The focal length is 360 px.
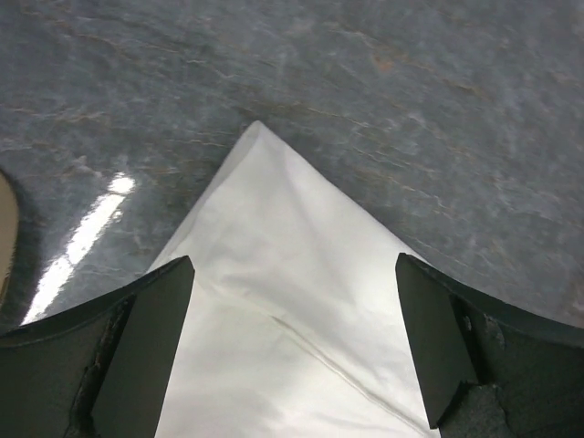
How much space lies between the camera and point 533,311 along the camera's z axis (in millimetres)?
393

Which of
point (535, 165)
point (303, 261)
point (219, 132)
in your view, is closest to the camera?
point (219, 132)

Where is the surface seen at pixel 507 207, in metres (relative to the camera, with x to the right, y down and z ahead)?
(0.220, -0.013, 0.370)

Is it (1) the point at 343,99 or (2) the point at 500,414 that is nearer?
(2) the point at 500,414

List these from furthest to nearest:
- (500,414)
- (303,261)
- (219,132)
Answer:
1. (303,261)
2. (219,132)
3. (500,414)

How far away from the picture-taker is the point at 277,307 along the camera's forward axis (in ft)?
0.942

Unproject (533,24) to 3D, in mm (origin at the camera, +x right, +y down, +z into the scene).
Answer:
(244, -203, 366)

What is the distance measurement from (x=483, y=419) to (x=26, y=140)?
0.903 ft

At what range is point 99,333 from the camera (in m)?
0.080

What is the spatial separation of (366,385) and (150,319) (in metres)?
0.264

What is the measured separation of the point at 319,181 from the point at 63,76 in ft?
0.629

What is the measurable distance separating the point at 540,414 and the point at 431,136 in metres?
0.300

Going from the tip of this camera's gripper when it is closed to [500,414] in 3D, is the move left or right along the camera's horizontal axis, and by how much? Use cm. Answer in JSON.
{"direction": "right", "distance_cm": 4.4}

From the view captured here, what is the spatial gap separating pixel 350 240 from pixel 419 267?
184 mm

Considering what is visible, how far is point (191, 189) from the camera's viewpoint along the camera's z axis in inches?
10.26

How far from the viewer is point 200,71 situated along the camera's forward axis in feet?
0.845

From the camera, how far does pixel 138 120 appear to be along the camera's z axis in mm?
246

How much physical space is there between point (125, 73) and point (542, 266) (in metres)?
0.445

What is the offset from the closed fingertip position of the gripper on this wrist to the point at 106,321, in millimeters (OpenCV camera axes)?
(-43, 5, -66)

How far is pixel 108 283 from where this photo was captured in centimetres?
24.5

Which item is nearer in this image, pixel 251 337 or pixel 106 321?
pixel 106 321

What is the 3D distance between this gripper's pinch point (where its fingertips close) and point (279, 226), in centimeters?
13.6

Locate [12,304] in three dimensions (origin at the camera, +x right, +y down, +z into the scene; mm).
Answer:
(-183, 54, 227)

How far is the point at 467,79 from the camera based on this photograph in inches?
13.44

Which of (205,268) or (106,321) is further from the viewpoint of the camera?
(205,268)

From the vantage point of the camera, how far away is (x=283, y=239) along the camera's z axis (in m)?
0.286

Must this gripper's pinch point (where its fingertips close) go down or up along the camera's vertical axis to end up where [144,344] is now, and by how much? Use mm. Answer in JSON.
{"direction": "down", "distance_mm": 17}
